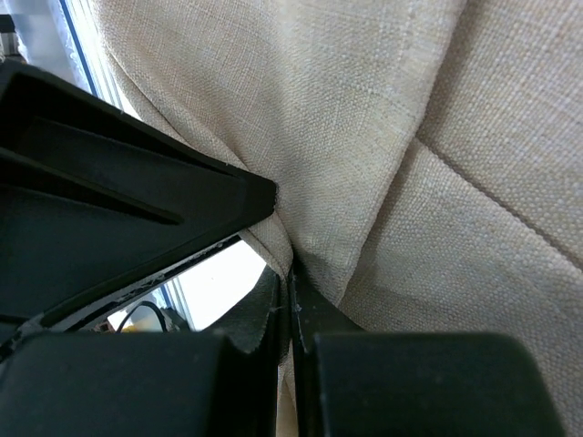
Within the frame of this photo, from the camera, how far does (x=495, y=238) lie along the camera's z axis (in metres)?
0.073

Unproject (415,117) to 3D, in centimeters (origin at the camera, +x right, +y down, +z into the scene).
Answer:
(2.8, -2.2, 7.8)

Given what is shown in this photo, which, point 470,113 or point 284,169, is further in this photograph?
point 284,169

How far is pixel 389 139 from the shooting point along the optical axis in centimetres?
8.5

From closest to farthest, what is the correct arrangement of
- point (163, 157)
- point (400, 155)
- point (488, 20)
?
point (488, 20) → point (400, 155) → point (163, 157)

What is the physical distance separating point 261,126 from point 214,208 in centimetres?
3.3

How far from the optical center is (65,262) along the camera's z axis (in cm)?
8.8

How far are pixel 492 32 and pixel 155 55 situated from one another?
0.108 meters

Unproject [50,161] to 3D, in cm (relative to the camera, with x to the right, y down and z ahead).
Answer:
(-6.4, -1.5, 9.4)

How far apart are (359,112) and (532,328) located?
2.45 inches

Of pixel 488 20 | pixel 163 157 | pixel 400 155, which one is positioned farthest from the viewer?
pixel 163 157

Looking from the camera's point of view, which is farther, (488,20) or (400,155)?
(400,155)

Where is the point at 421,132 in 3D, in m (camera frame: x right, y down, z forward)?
(0.029, -0.019, 0.079)

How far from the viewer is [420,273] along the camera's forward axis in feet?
0.306

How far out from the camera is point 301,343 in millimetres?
73

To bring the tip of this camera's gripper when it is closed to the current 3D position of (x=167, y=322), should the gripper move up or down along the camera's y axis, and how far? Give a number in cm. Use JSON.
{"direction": "down", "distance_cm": 9.4}

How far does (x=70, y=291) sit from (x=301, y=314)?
0.057 metres

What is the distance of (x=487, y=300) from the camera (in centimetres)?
8.1

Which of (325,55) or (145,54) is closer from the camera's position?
(325,55)

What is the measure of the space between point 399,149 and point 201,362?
67 mm

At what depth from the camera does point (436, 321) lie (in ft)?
0.311

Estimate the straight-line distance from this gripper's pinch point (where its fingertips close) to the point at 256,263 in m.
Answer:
0.039

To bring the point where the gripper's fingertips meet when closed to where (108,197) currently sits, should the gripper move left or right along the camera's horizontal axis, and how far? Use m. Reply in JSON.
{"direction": "left", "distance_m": 0.046}

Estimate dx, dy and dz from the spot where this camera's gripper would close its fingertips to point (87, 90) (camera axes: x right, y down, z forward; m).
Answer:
(-0.199, -0.149, 0.202)

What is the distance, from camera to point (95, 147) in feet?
0.329

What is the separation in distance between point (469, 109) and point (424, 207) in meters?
0.024

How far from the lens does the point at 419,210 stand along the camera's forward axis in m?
0.086
